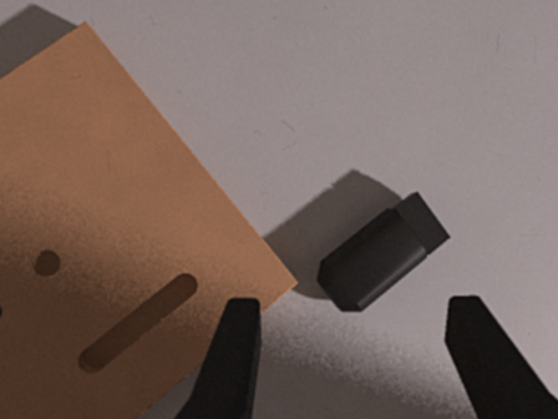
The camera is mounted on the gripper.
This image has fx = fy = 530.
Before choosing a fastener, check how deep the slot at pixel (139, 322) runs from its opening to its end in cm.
0.9 centimetres

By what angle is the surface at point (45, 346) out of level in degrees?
0°

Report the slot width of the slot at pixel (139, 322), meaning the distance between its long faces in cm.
0.9 centimetres

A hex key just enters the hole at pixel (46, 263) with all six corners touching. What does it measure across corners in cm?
0.9 centimetres

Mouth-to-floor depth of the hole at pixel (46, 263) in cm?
0.5 centimetres

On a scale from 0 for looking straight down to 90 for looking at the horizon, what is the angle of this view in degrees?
8°

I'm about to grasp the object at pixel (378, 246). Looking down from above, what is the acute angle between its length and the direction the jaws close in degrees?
37°

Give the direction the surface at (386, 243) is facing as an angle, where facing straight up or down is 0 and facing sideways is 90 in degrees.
1°

